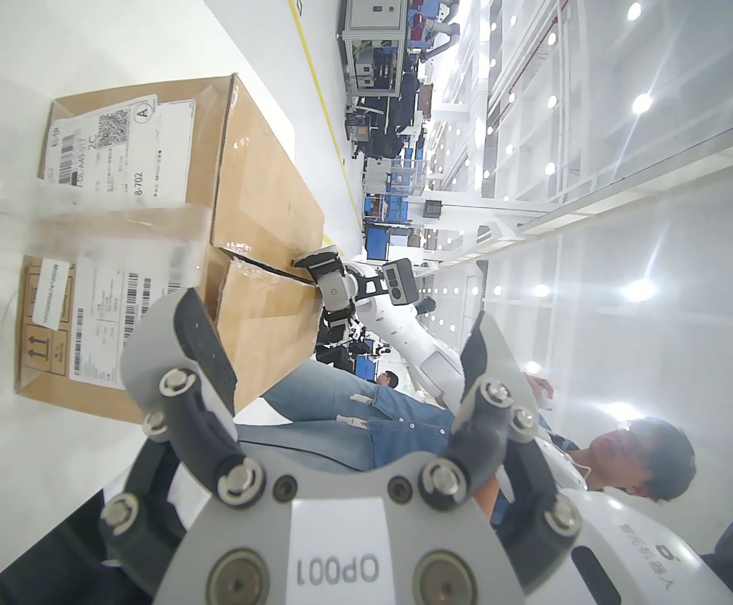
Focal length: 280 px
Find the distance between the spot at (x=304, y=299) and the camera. I'd say 36.3 centimeters.
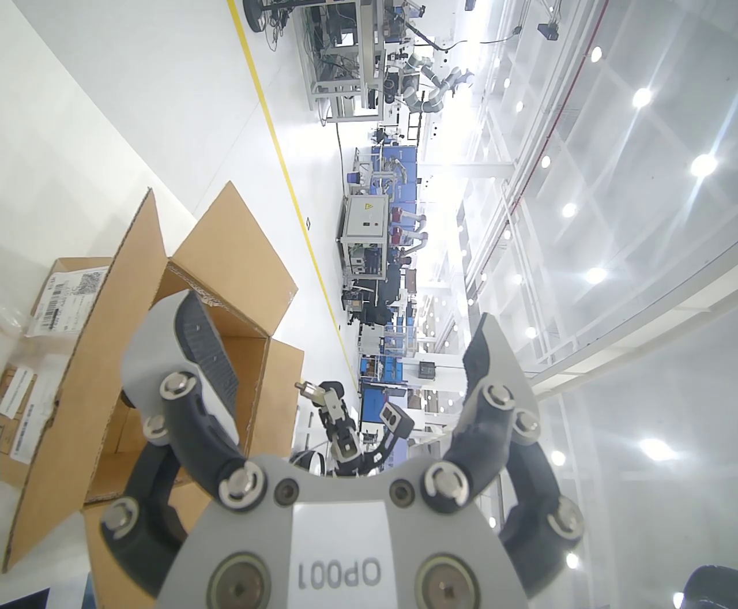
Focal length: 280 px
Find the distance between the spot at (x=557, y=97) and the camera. I'd say 483.1 centimeters.
